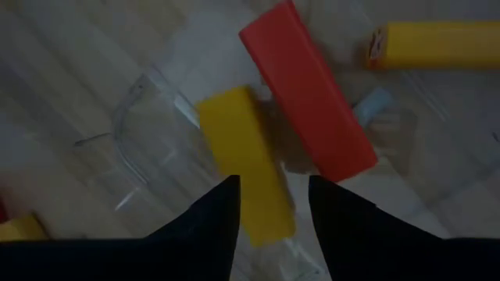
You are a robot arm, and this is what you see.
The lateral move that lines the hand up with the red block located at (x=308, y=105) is 12 mm right.
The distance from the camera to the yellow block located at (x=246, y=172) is 115 mm.
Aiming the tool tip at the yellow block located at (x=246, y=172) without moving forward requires 13 mm left and 2 mm up.
